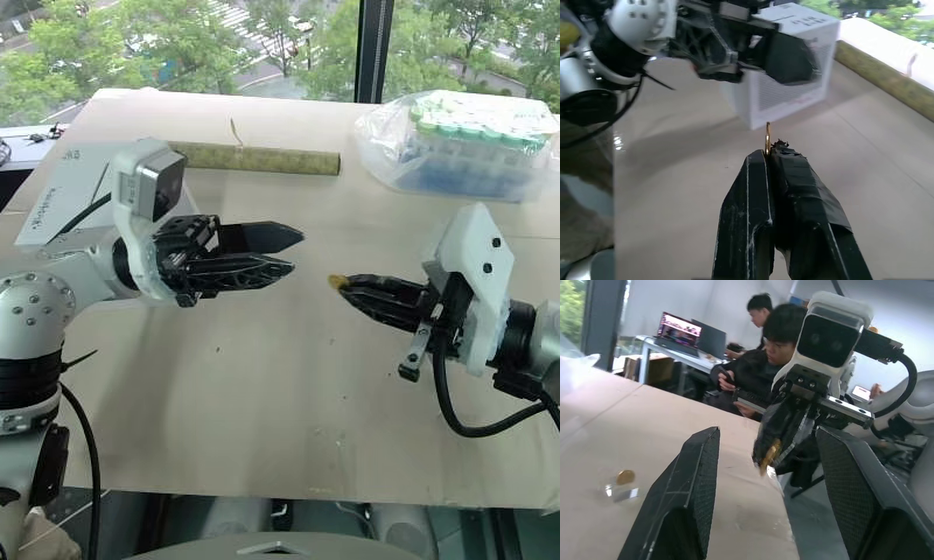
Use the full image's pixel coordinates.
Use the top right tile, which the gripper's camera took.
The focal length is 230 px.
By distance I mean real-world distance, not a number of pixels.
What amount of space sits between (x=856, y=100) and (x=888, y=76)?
0.082 m

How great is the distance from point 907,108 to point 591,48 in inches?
19.37

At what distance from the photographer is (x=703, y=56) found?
13.6cm

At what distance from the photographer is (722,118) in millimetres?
416

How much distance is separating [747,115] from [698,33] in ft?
0.790

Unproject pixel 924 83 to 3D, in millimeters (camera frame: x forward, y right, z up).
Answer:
(405, 324, 101)

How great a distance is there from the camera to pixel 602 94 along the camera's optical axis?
24.0 centimetres

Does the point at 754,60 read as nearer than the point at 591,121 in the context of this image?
Yes

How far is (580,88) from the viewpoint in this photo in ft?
0.744

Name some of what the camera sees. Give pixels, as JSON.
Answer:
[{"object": "small flat gold coin", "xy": [768, 138]}]

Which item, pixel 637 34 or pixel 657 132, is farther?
pixel 657 132

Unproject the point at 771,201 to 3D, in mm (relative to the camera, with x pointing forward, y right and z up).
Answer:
(64, 8, -17)

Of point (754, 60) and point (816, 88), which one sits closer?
point (754, 60)

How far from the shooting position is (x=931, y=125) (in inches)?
15.13

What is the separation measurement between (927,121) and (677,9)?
44.2 centimetres

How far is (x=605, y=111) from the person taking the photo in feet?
0.831

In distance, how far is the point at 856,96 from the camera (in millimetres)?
453

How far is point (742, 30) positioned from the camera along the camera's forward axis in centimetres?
15.6
